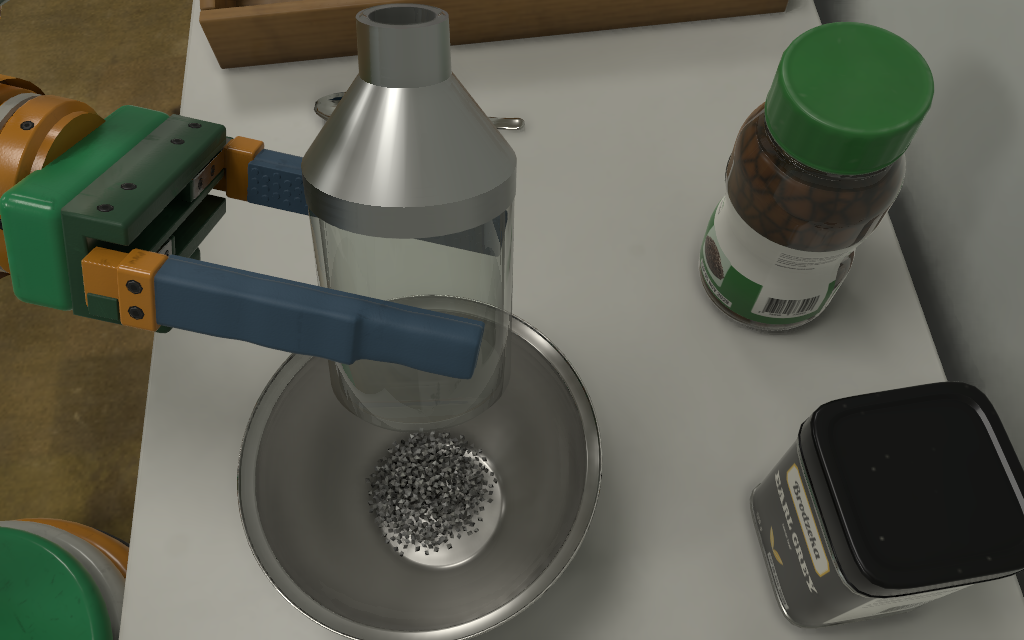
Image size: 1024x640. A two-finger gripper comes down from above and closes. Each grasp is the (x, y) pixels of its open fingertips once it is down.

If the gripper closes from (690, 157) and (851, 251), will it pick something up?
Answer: No

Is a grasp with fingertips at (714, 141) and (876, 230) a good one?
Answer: No

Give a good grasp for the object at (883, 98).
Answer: [[739, 100], [925, 169]]

